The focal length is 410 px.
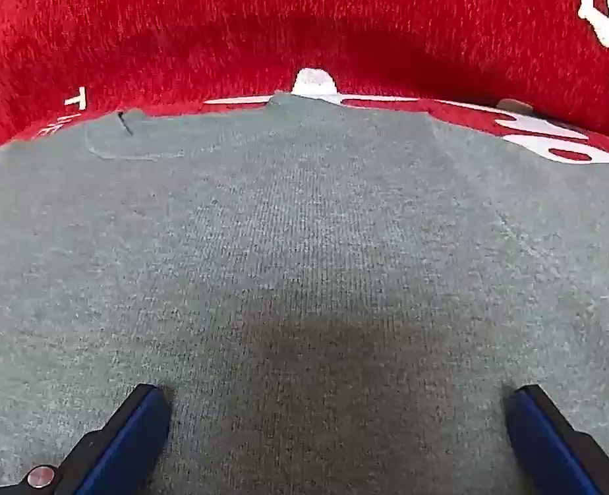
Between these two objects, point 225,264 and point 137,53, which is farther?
point 137,53

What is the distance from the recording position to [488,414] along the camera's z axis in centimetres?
9.9

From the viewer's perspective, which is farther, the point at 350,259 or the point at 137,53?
the point at 137,53

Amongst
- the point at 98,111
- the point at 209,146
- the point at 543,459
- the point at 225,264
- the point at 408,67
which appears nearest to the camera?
the point at 543,459

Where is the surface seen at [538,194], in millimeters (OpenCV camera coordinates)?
(118, -29, 182)

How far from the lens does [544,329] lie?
0.118 m

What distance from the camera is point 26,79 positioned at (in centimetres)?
33.3

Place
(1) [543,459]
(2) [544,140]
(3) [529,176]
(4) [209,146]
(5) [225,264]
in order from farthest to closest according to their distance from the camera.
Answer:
(2) [544,140]
(4) [209,146]
(3) [529,176]
(5) [225,264]
(1) [543,459]

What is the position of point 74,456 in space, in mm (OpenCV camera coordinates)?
(-52, 44, 70)

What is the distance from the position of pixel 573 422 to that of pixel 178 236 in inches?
6.28

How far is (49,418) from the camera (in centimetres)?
10.1

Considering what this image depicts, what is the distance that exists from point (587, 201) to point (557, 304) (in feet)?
0.288

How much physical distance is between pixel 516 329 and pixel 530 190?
0.097m

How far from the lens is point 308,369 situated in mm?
115

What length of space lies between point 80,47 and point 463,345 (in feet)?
1.305

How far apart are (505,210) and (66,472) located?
7.44 inches

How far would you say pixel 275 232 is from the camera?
0.533 feet

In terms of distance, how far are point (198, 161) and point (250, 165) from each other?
32mm

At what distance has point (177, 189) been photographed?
0.192 metres

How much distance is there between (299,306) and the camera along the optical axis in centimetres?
13.3

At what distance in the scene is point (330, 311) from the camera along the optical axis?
131mm

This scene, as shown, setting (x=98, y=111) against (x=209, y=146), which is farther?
(x=98, y=111)

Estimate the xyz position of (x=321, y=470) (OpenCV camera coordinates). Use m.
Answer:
(0.004, 0.056, 0.091)
